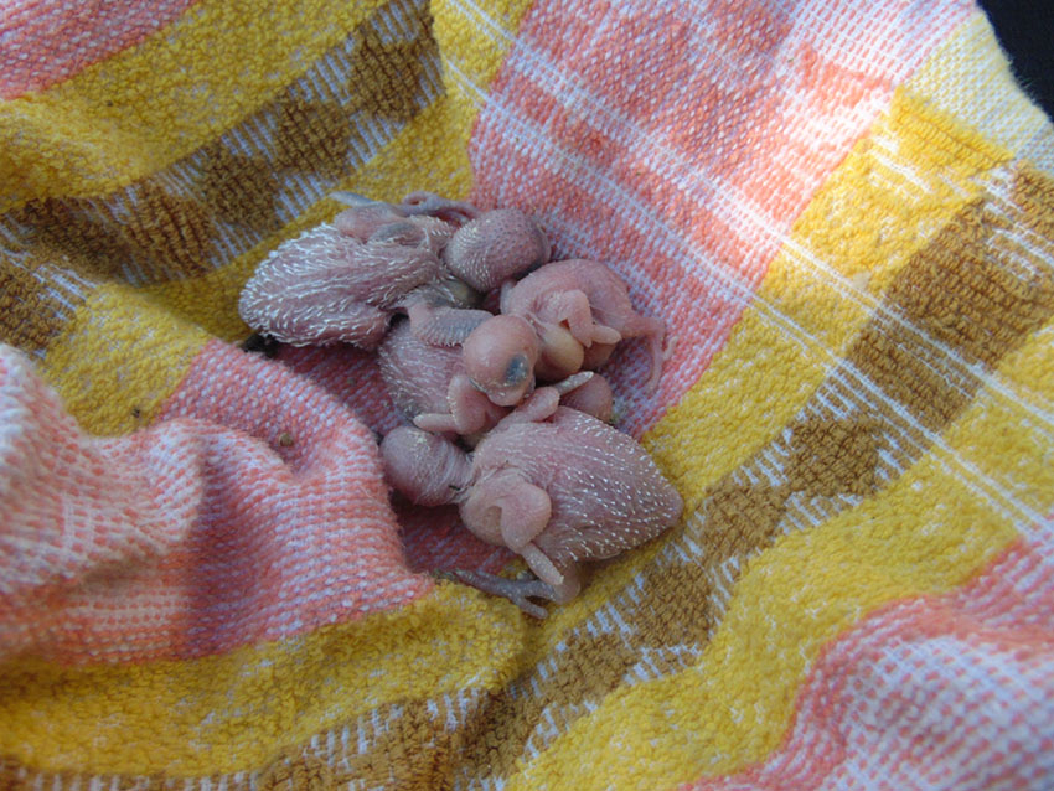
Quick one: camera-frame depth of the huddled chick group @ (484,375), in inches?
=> The depth is 6.5 inches.
